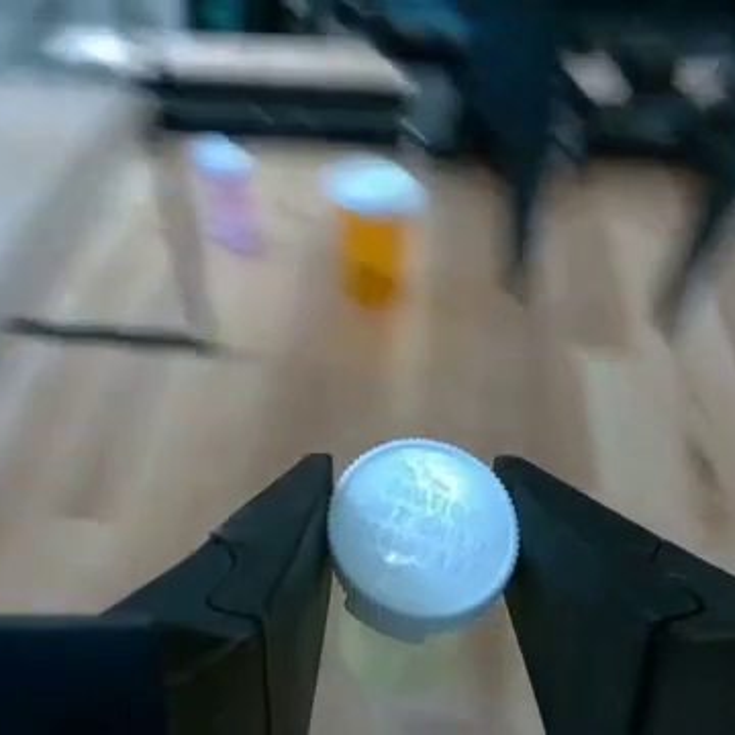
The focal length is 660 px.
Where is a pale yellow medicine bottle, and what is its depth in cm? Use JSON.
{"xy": [419, 535], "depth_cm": 8.6}
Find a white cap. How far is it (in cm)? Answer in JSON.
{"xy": [423, 491], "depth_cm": 9.0}
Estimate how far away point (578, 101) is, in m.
0.498
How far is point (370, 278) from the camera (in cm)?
38.3
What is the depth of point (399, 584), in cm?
8.3
